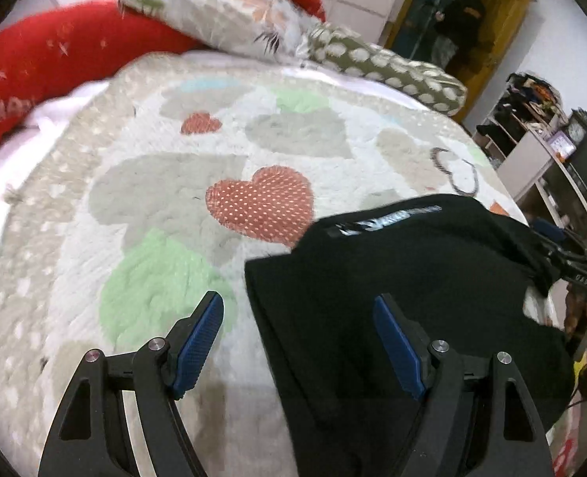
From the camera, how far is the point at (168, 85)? 26.8 cm
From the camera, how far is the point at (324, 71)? 43.3 cm
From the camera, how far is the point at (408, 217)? 21.3 cm
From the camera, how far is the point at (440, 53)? 149.5 cm
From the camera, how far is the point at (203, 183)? 19.6 cm
